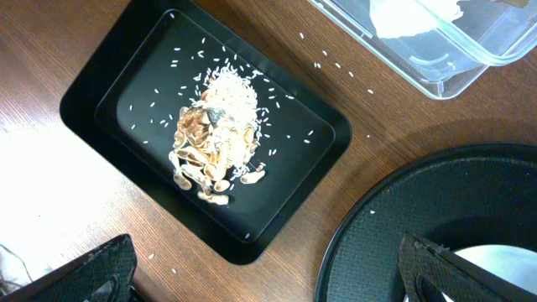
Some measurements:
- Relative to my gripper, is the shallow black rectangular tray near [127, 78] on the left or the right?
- Left
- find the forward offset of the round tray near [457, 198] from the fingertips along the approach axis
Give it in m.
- 0.17m
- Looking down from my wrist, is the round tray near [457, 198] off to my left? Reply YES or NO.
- NO
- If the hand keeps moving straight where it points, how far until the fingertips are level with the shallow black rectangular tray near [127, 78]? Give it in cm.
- 26cm
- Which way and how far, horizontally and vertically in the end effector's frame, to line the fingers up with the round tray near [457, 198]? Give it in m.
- Right: 0.20m, down: 0.10m
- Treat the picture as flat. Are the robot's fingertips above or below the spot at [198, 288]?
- Above
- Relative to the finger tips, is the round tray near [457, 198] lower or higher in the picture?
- Higher
